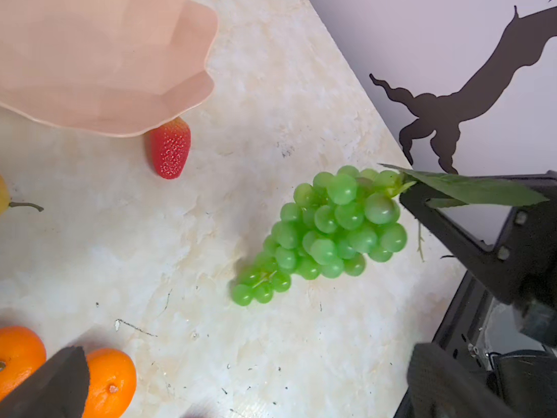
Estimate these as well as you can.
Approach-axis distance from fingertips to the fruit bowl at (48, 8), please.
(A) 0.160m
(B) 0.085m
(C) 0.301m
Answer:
(C)
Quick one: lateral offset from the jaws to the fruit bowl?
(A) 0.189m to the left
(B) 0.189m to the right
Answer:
(A)
